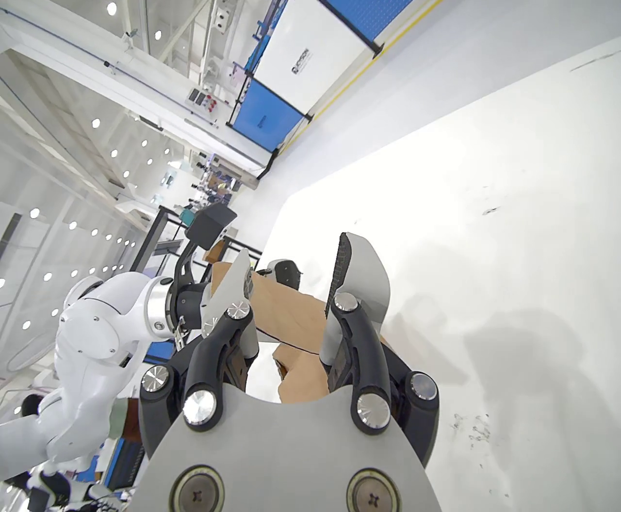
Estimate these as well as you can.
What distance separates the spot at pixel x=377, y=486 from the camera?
Roughly 4.5 centimetres from the viewpoint.
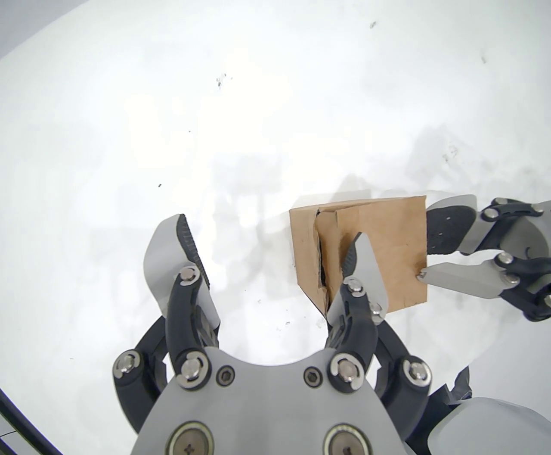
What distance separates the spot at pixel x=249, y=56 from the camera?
Roughly 19.1 centimetres from the viewpoint.
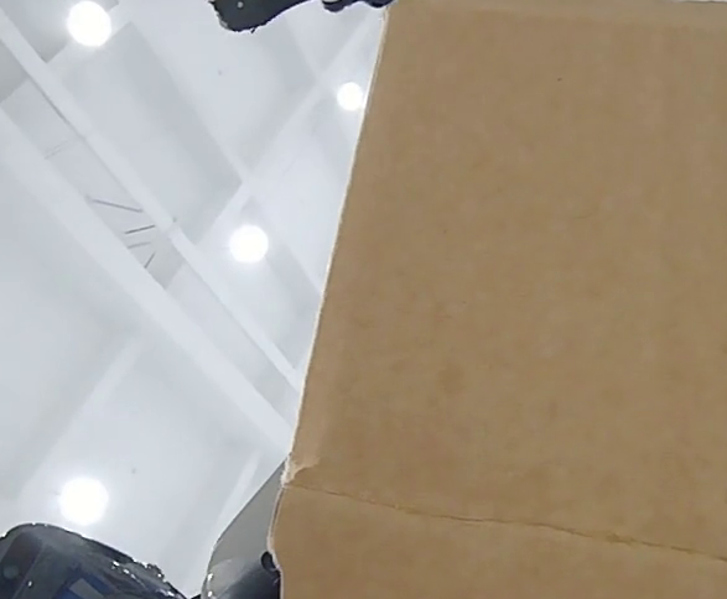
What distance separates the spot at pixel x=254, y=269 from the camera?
Roughly 422.0 centimetres from the viewpoint.
